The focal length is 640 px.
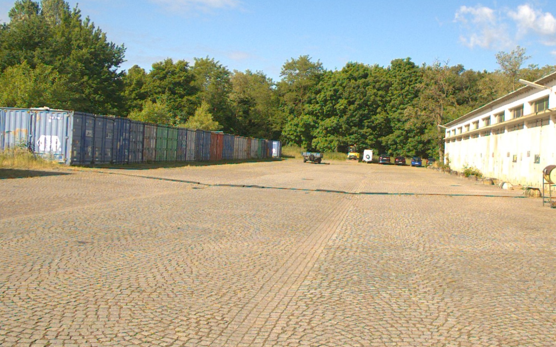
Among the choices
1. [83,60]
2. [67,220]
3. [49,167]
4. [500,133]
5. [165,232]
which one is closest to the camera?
[165,232]

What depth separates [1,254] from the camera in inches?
322

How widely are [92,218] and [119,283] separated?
19.3ft

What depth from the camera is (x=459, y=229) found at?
45.6ft

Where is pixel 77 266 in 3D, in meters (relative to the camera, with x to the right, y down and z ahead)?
(-2.31, 1.02, 7.56)

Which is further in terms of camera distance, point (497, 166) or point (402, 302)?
point (497, 166)

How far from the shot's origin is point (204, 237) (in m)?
10.5

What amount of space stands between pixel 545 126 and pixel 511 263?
27159mm

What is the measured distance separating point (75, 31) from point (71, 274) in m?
74.0

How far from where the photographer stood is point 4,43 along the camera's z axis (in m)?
71.9

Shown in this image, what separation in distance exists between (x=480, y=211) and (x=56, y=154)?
21.1 metres

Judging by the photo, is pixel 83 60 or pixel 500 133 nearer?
pixel 500 133

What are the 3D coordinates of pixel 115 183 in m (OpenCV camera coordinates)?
(-5.78, 0.33, 23.13)

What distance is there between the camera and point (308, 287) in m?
7.37

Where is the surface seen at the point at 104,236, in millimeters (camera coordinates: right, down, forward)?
(-2700, 927, 10147)

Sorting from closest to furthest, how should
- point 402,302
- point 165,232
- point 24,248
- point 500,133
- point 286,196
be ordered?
point 402,302 < point 24,248 < point 165,232 < point 286,196 < point 500,133

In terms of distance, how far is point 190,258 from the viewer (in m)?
8.68

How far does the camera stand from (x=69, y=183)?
2141cm

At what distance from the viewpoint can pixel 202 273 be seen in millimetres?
7758

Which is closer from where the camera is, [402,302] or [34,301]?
[34,301]

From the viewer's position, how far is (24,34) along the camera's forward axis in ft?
211

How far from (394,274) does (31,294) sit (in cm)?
439

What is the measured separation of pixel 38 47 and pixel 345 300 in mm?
67856
